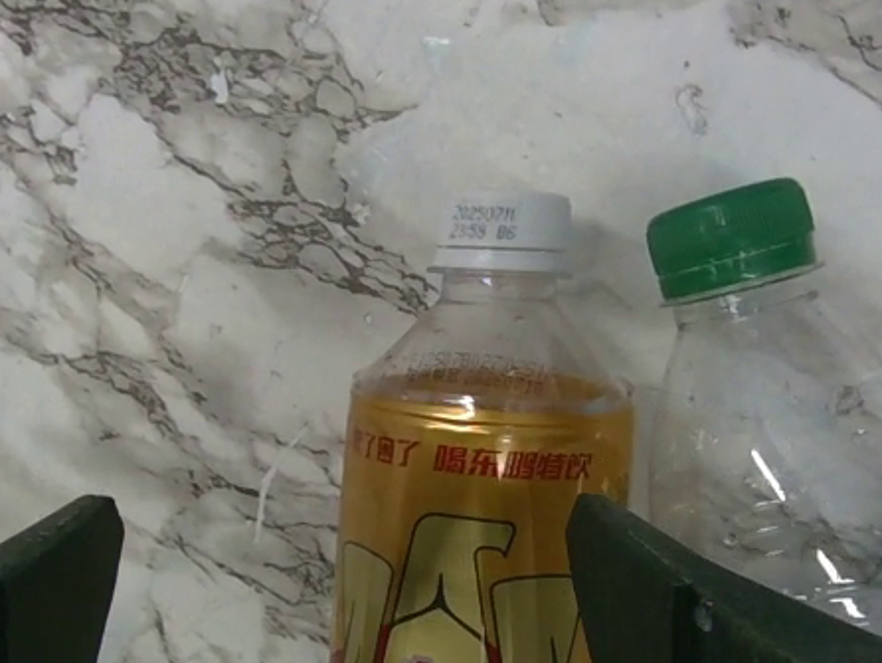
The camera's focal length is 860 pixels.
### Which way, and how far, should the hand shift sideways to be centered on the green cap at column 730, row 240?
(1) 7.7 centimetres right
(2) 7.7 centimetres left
(1)

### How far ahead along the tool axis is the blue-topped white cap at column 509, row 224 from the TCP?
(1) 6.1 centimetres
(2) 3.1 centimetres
(1)

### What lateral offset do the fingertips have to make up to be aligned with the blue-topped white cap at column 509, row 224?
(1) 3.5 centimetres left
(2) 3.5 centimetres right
(2)

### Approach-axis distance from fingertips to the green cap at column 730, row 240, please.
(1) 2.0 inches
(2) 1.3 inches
(1)

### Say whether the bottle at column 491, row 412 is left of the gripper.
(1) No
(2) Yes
(1)

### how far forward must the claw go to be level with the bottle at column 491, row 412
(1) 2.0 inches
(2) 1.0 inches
(2)

